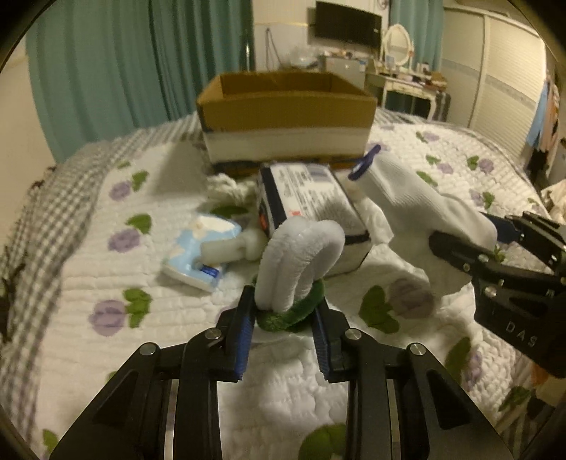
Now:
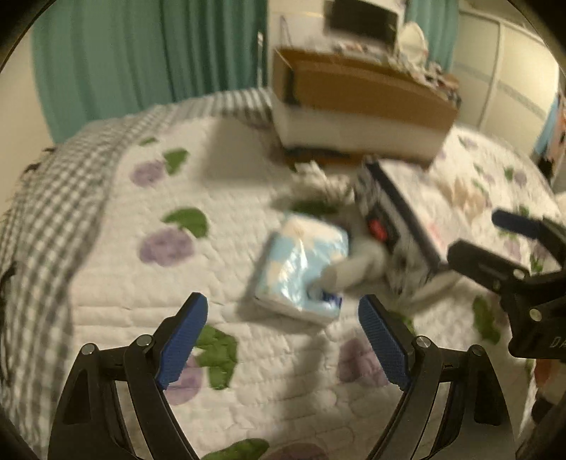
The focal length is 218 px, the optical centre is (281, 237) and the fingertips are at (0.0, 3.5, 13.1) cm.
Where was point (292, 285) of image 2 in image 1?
[182, 260]
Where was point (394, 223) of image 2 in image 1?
[267, 214]
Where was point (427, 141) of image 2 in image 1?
[347, 140]
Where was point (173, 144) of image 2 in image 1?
[140, 167]
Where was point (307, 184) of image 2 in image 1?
[217, 191]
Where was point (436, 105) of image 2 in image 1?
[349, 106]
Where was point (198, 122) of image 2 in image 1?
[160, 148]
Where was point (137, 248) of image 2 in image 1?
[107, 242]
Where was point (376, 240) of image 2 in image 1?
[259, 229]
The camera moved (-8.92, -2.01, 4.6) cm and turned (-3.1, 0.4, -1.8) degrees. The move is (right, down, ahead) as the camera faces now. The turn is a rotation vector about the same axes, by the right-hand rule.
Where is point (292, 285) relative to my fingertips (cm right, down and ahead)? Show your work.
Same point in image 1: (182, 260)
Lens distortion: too large to triangulate
Depth ≈ 12.1 cm
Right of the camera = (x - centre x) · depth / focal length = (292 - 281) · 12.1 / 218 = 0.6 cm
Down from the camera = (y - centre y) · depth / focal length = (285 - 237) · 12.1 / 218 = 2.7 cm
Offset = (right, down, depth) - fingertips = (0.6, 2.7, 12.1) - (0.0, 3.5, 13.1) = (0.6, -0.8, -1.0) cm
Would the fingertips close on that exact spot? maybe
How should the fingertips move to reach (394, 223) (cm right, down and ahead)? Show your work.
Same point in image 1: (267, 214)
Lens distortion: too large to triangulate
Depth ≈ 13.2 cm
Right of the camera ≈ 7.6 cm
Down from the camera ≈ -0.9 cm
Offset = (right, down, depth) - fingertips = (7.6, -0.9, 13.2) - (0.0, 3.5, 13.1) = (7.6, -4.4, 0.1) cm
Would the fingertips close on that exact spot? no
